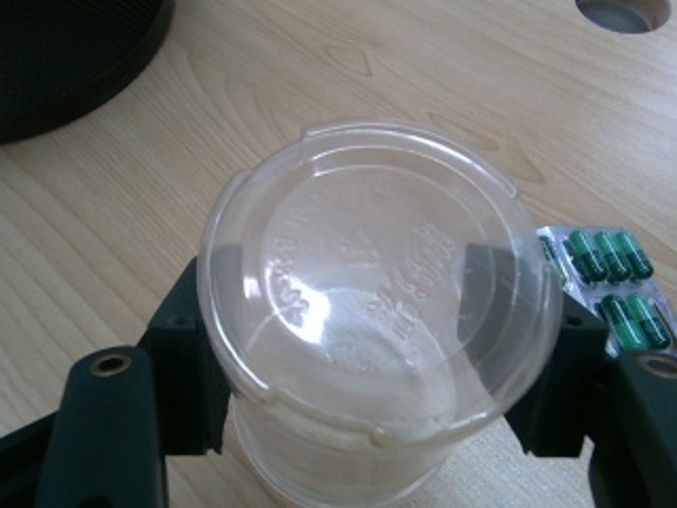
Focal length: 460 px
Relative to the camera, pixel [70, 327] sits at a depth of 6.9 inches.
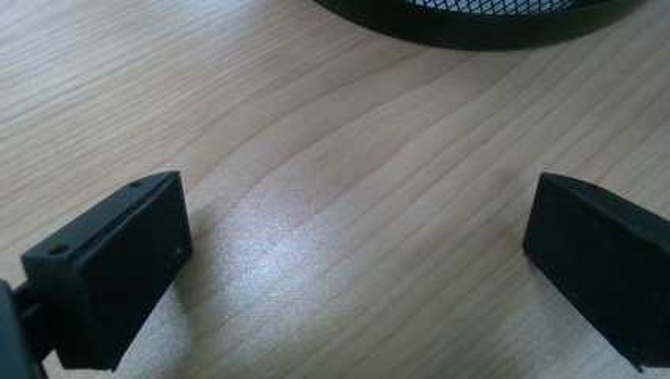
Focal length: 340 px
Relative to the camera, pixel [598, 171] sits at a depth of 4.5 inches.
